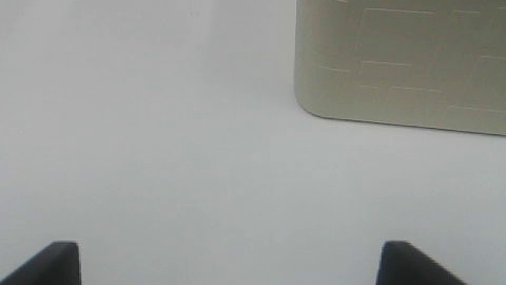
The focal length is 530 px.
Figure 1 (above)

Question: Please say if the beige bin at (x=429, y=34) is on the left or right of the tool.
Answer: Right.

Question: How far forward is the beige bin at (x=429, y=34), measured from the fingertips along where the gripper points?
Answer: 28.7 cm.

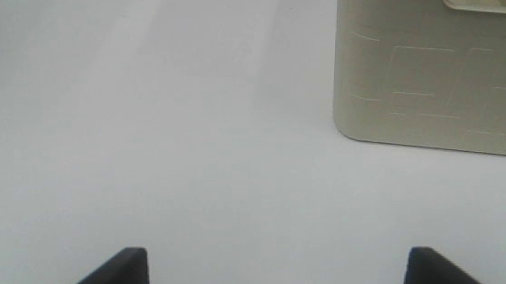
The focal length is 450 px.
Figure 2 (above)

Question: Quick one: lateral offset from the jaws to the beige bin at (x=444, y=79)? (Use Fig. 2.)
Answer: 15.3 cm right.

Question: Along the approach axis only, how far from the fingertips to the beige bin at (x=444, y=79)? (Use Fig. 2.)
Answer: 29.4 cm.

